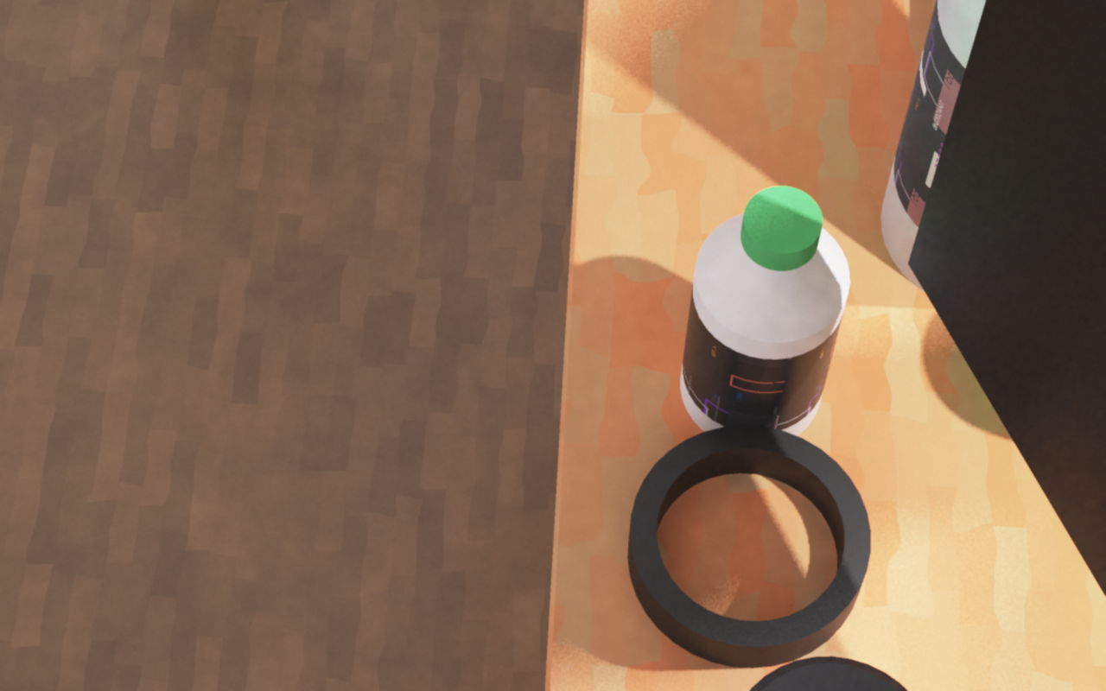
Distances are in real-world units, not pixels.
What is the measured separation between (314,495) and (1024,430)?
125.6 cm

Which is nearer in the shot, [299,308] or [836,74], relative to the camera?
[836,74]

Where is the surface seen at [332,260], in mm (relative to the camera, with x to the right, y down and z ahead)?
(-208, -80, 2074)

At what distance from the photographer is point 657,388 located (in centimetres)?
94.7

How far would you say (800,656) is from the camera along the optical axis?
887 millimetres

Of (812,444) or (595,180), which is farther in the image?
(595,180)

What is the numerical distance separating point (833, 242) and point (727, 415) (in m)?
0.092

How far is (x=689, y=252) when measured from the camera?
98.0 cm

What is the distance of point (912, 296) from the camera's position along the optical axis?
38.20 inches

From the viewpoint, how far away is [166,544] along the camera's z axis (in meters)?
1.932

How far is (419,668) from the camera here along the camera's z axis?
1880 mm

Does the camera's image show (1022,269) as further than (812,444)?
No

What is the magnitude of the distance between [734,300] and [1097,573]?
0.181m

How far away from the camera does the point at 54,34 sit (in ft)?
7.205

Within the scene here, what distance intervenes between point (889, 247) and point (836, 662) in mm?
263

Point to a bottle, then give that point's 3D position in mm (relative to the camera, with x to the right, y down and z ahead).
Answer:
(764, 315), at (81, -11, 846)

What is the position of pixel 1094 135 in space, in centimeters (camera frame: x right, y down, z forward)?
(15.7, -6.1, 63.7)

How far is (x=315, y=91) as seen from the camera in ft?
7.109
